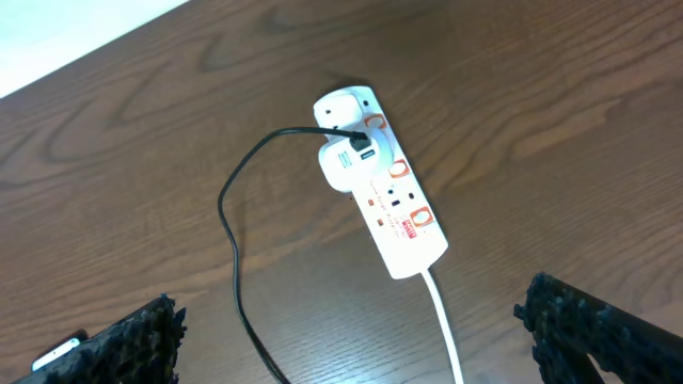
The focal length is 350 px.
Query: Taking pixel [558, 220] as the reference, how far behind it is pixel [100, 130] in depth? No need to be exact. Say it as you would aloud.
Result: Four inches.
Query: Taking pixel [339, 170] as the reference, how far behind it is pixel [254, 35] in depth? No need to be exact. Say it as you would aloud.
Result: Four inches.
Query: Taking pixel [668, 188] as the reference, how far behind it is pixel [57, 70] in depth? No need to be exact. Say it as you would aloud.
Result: Five inches.
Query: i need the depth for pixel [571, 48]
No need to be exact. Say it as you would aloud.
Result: Fourteen inches.
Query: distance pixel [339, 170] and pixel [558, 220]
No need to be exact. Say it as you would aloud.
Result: Nine inches.
